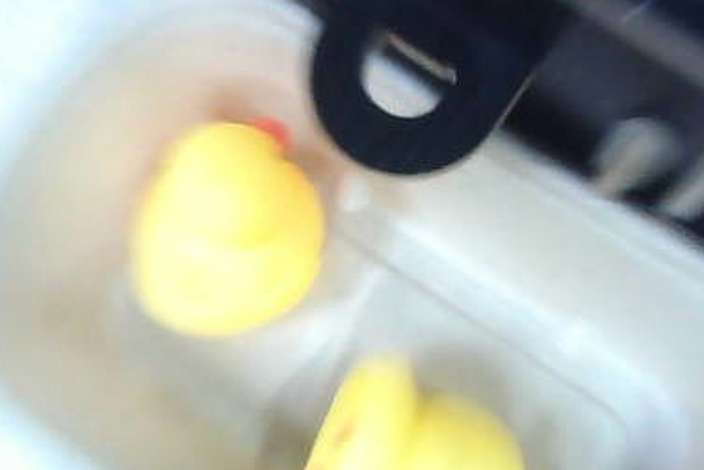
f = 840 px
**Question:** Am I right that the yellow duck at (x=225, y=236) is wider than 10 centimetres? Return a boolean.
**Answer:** False

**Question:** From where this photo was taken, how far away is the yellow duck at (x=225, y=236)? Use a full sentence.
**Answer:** In camera coordinates, the yellow duck at (x=225, y=236) has a depth of 19.0 centimetres.

